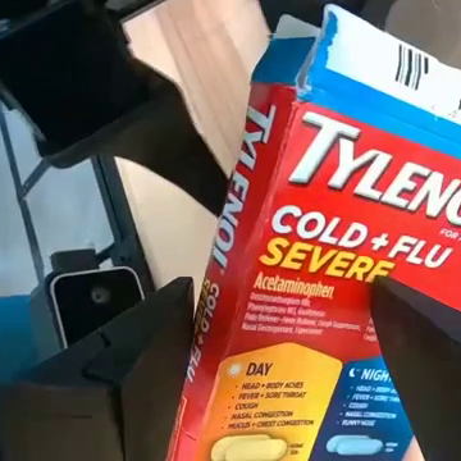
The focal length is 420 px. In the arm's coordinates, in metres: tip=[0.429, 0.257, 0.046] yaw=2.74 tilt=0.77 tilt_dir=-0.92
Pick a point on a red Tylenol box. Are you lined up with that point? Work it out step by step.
Red Tylenol box: pixel (359, 258)
Spot straight below the gripper: (294, 302)
Offset right in the picture ≈ 0.020 m
Offset up in the picture ≈ 0.012 m
Picture right, in the arm's axes = (cos(yaw), sin(yaw)) = (cos(2.74), sin(2.74)) = (-0.920, 0.391)
Picture up, in the arm's axes = (-sin(yaw), cos(yaw)) = (-0.391, -0.920)
Move = offset right × picture right + offset up × picture up = 0.020 × (-0.920, 0.391) + 0.012 × (-0.391, -0.920) = (-0.023, -0.003) m
New position = tip + move = (0.429, 0.257) + (-0.023, -0.003) = (0.406, 0.254) m
Length of the move = √((-0.023)² + (-0.003)²) = 0.023 m
Lined up (within 0.02 m)? 0.023 ≥ 0.02, so no
